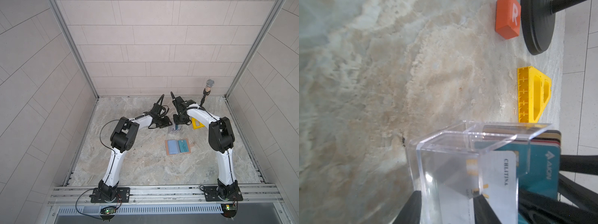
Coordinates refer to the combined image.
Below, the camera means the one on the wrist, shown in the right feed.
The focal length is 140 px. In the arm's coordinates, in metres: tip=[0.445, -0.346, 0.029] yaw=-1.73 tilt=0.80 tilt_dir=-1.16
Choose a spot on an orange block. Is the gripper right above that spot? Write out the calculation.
Orange block: pixel (508, 17)
Where the gripper would land: (444, 196)
Error right in the picture ≈ 0.105 m
Error up in the picture ≈ 0.157 m
Picture right, in the arm's axes = (cos(yaw), sin(yaw)) = (cos(-1.73), sin(-1.73)) = (-0.159, -0.987)
Picture up, in the arm's axes = (-sin(yaw), cos(yaw)) = (0.987, -0.159)
Move = error right * picture right + error up * picture up = 0.105 * (-0.159, -0.987) + 0.157 * (0.987, -0.159) = (0.138, -0.129) m
Target = tip + move = (0.445, -0.346) + (0.138, -0.129) = (0.583, -0.475) m
Distance to move = sqrt(0.138^2 + (-0.129)^2) = 0.189 m
Lined up (within 0.02 m)? 0.189 >= 0.02, so no
